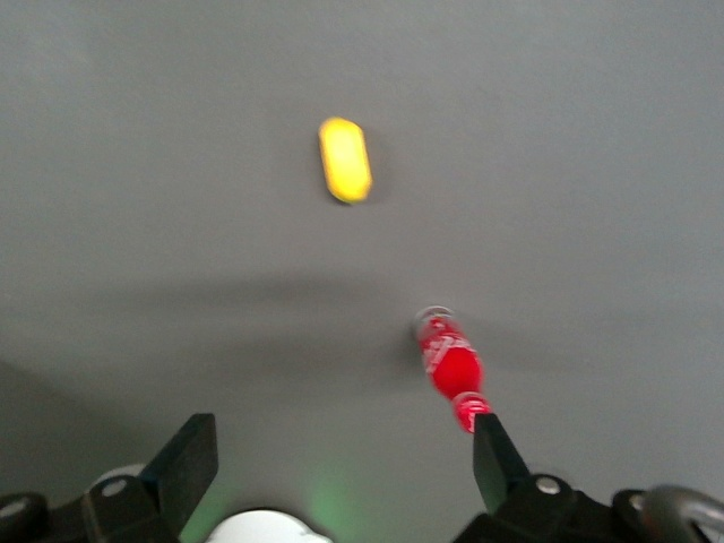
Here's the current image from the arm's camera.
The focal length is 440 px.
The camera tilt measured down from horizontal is 72°.
